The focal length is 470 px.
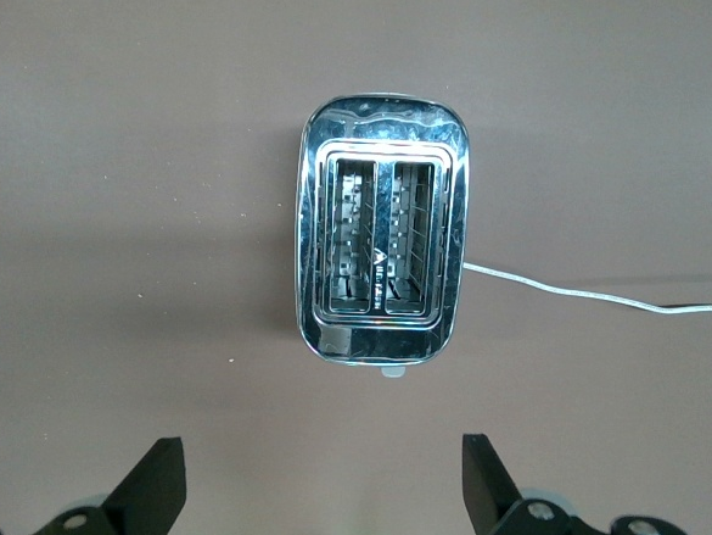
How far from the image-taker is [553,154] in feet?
1.956

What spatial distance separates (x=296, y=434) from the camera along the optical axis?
25.93 inches

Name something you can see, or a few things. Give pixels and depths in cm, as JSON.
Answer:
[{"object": "toaster", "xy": [380, 261], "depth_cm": 44.0}]

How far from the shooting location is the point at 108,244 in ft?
1.959

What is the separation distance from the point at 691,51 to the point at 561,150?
19.3 centimetres

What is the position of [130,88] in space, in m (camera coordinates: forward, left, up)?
(0.565, 0.271, 0.216)

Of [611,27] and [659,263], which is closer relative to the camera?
[611,27]

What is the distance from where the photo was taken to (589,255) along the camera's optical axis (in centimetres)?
62.3

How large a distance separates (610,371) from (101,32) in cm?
78.8

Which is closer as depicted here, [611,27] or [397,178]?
[397,178]

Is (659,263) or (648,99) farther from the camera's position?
(659,263)

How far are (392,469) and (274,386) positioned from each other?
0.691ft

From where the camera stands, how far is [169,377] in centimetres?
63.5

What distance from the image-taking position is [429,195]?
1.473ft

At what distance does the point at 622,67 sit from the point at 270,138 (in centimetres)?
44.3

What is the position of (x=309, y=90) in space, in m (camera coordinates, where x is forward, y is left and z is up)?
(0.573, 0.056, 0.214)

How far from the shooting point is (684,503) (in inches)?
27.63

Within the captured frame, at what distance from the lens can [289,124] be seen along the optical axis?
579 mm
